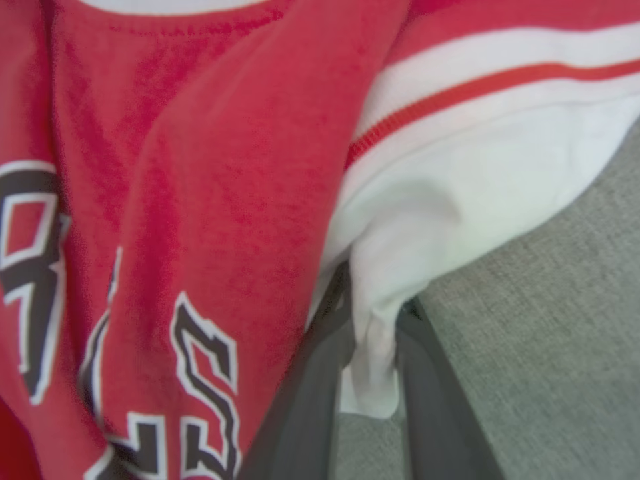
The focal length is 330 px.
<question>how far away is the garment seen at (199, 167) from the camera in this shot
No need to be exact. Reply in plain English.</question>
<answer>Along the camera's viewing axis, the garment seen at (199, 167) is 3 inches out.</answer>
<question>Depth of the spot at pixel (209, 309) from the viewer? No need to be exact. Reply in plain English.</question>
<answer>The spot at pixel (209, 309) has a depth from the camera of 3 inches.</answer>
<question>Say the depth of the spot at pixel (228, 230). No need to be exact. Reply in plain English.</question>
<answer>The camera sees the spot at pixel (228, 230) at a depth of 3 inches.</answer>
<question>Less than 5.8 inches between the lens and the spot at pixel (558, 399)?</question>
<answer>yes</answer>
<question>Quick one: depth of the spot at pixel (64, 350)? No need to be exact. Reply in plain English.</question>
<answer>The spot at pixel (64, 350) sits 4 inches from the camera.</answer>
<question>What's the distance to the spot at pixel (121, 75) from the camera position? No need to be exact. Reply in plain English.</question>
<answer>Relative to the camera, the spot at pixel (121, 75) sits at a depth of 4 inches.</answer>
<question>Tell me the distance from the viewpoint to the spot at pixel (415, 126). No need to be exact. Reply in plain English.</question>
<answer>The spot at pixel (415, 126) has a depth from the camera of 3 inches.</answer>
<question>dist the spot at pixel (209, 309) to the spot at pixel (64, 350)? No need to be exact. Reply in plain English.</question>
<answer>The Euclidean distance from the spot at pixel (209, 309) to the spot at pixel (64, 350) measures 2 inches.</answer>
